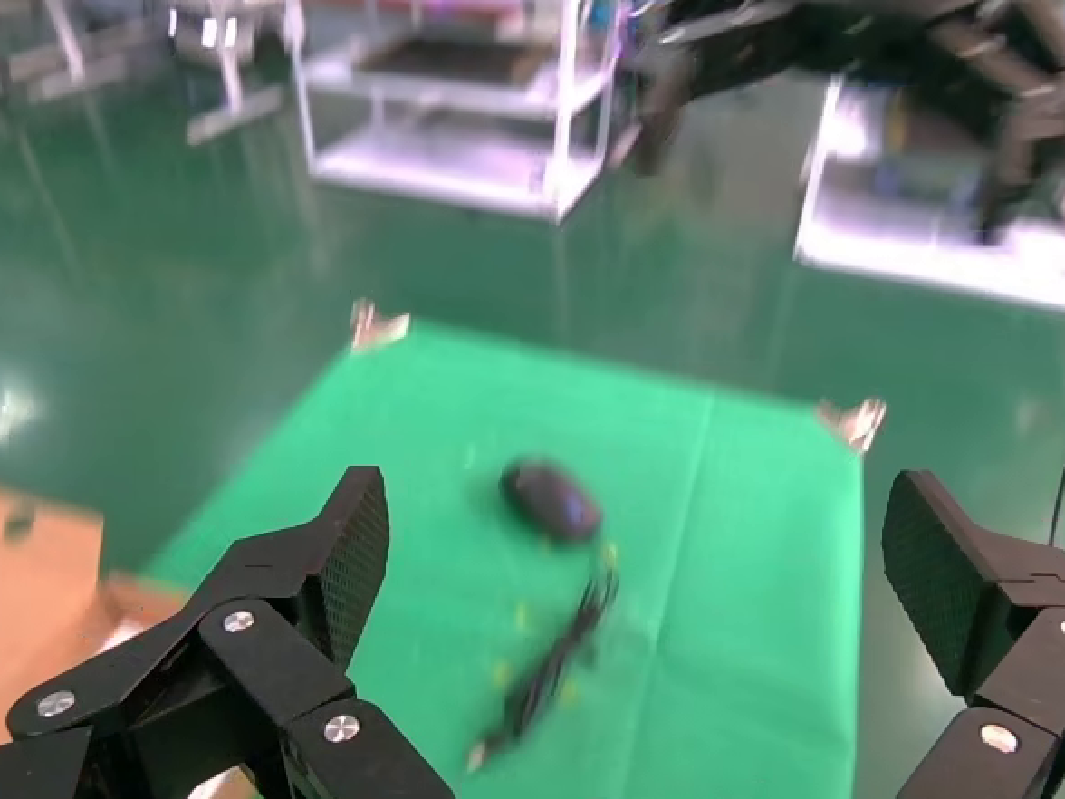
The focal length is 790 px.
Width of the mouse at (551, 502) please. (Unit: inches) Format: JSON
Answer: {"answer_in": 2.1}
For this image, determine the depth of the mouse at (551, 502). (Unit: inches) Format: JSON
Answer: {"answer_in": 27.1}
